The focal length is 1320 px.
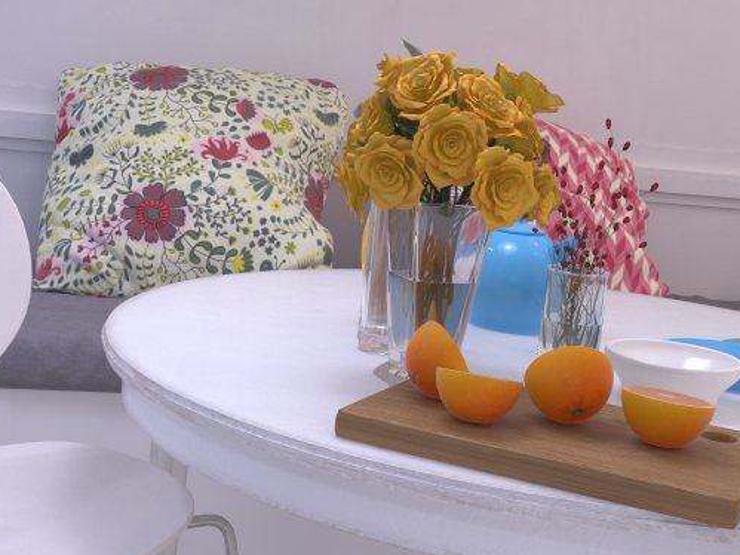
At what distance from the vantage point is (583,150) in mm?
2771

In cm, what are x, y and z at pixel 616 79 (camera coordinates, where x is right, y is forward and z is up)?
(57, 305, 46)

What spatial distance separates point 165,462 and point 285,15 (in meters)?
1.38

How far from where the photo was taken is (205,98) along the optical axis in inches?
99.4

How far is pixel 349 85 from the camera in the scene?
9.50ft

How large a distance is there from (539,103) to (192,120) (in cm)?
124

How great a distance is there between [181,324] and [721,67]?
6.49 feet

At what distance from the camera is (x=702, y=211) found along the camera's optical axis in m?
3.17

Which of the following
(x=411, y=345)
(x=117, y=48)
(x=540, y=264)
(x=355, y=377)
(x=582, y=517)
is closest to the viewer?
(x=582, y=517)

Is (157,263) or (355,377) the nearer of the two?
(355,377)

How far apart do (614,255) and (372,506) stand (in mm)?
1567

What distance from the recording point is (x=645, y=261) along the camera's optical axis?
8.63 ft

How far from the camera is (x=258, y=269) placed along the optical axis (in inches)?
94.6

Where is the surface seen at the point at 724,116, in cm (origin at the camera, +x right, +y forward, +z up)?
(85, 314, 39)

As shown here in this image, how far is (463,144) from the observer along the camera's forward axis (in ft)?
4.07

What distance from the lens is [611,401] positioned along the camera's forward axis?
54.3 inches

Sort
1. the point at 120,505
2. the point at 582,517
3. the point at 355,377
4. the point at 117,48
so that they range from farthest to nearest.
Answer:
the point at 117,48 → the point at 120,505 → the point at 355,377 → the point at 582,517

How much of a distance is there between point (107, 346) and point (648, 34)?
199 cm

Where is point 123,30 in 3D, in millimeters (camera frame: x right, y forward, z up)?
(-515, 2755, 517)

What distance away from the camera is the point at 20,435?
2108 millimetres

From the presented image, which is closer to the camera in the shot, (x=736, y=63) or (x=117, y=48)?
(x=117, y=48)

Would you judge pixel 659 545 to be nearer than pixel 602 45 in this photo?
Yes

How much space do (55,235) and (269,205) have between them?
1.28ft
